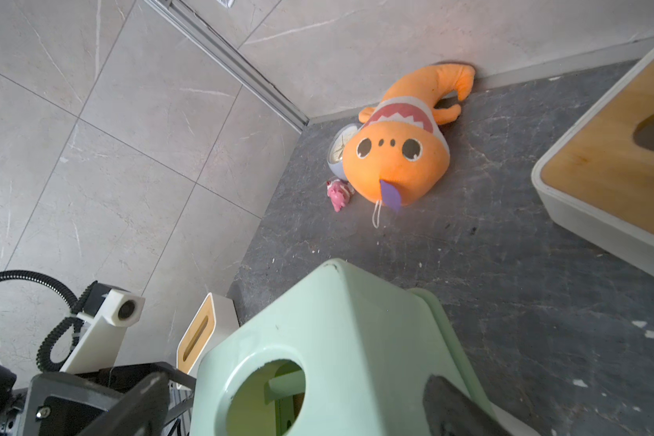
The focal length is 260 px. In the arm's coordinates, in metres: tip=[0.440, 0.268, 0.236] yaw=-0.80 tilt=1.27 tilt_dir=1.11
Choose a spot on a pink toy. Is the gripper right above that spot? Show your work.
Pink toy: pixel (341, 190)
Spot straight below the gripper: (331, 393)
Error right in the picture ≈ -0.101 m, after correcting for the viewing angle (in raw pixels, the point is right of the landing spot)
Error up in the picture ≈ 0.310 m
Picture right, in the arm's axes = (cos(yaw), sin(yaw)) = (cos(-0.80), sin(-0.80)) = (0.697, -0.717)
Picture up, in the arm's axes = (-sin(yaw), cos(yaw)) = (0.717, 0.697)
Move = error right * picture right + error up * picture up = -0.101 * (0.697, -0.717) + 0.310 * (0.717, 0.697) = (0.152, 0.288) m
Goal = tip + move = (0.440, 0.268) + (0.152, 0.288) = (0.592, 0.556) m
Length of the move = sqrt(0.152^2 + 0.288^2) = 0.326 m
Lined up (within 0.02 m)? 0.326 >= 0.02, so no
